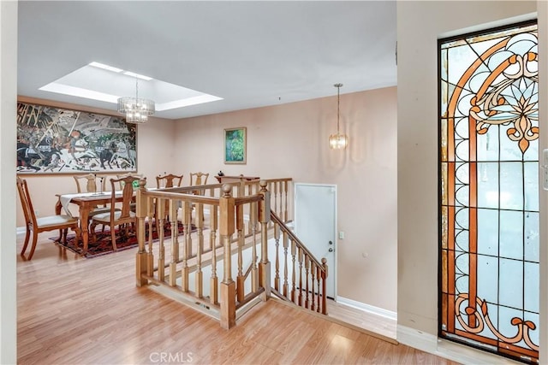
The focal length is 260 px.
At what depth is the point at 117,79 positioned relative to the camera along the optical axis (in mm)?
5242

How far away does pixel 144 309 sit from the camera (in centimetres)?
220

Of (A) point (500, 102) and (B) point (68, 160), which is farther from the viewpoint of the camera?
(B) point (68, 160)

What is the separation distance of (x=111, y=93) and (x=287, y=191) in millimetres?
4028

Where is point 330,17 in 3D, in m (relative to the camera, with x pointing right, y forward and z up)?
(0.49, 2.30, 1.44)

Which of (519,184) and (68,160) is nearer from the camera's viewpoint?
(519,184)

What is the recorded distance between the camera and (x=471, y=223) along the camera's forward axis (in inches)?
61.5

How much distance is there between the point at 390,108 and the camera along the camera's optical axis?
4289 mm

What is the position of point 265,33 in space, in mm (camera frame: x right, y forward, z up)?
(-87, 2561, 1446)

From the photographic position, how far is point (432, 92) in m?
1.58

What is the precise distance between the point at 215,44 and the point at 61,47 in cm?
167

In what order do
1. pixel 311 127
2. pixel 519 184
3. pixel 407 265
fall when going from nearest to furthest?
pixel 519 184 < pixel 407 265 < pixel 311 127

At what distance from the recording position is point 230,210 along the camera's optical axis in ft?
6.40

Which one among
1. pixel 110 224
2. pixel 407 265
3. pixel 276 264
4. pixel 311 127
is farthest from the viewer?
pixel 311 127

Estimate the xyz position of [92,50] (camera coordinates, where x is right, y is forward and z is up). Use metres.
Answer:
(-2.01, 2.93, 1.47)

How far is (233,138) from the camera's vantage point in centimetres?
616

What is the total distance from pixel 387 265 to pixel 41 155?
6471 mm

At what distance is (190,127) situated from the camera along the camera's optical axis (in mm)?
6938

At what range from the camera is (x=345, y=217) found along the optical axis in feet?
15.8

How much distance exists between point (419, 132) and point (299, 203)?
381 cm

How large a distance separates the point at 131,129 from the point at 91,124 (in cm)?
83

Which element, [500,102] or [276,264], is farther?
[276,264]

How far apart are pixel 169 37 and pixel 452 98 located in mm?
2564
